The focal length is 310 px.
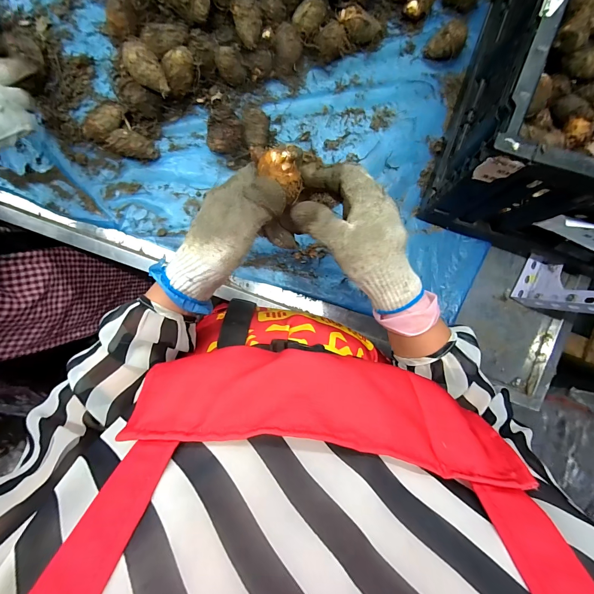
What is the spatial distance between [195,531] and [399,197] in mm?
476

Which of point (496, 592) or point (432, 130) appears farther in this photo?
point (432, 130)

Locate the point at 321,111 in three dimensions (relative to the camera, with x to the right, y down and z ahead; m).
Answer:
(0.036, -0.279, 0.466)

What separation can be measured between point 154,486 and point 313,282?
354 millimetres

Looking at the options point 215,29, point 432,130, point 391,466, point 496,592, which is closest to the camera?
point 496,592

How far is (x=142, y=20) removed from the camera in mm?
413

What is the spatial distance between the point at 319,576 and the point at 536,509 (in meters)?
0.12

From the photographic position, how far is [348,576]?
13.6 centimetres

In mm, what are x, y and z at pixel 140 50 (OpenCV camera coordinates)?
(-193, -304, 382)

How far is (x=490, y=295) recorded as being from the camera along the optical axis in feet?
1.63

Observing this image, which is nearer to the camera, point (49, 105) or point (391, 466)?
point (391, 466)

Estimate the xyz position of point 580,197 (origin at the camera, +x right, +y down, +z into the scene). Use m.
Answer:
(0.284, -0.100, 0.311)

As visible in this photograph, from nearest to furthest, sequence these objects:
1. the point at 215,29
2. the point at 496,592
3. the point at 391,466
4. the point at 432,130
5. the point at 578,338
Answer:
the point at 496,592
the point at 391,466
the point at 215,29
the point at 432,130
the point at 578,338

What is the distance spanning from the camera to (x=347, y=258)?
0.28 meters

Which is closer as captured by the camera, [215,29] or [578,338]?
[215,29]

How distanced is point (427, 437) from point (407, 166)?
412 millimetres

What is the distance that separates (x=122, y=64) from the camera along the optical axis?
0.40m

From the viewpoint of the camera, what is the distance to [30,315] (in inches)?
17.68

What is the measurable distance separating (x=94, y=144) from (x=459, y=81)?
556mm

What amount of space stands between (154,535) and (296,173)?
263 millimetres

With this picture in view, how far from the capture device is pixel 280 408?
19.3cm

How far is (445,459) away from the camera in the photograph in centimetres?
19.0

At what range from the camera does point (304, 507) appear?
157 millimetres
